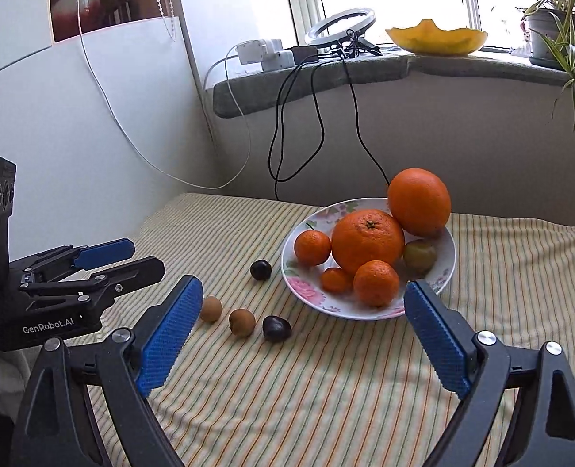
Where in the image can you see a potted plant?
(557, 28)

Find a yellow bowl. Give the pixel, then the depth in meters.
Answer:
(437,41), 0.290 meters

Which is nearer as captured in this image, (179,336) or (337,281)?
(179,336)

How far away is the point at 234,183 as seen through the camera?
659mm

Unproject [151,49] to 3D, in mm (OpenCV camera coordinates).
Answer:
(-291, -370, 416)

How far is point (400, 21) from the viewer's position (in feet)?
2.649

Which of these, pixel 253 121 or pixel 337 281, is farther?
pixel 253 121

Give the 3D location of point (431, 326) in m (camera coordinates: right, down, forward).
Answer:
(0.050, 0.034, 0.082)

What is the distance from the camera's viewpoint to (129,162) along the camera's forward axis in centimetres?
45.0

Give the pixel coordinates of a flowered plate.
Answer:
[293,238]

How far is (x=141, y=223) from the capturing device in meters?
0.488

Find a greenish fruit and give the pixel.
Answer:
(420, 256)

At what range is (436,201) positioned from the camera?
0.738 feet

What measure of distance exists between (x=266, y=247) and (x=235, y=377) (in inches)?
7.01

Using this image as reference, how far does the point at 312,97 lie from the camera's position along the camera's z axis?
0.440 m

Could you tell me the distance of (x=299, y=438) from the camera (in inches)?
6.29

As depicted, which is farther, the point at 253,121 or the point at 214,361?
the point at 253,121

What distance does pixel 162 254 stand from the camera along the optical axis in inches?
15.37

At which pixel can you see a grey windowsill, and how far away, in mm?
(388, 72), 356 mm

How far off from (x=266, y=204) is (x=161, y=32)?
44.8 centimetres

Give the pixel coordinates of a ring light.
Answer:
(339, 26)

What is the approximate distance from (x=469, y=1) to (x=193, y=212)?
1.245 m

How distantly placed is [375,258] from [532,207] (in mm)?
406
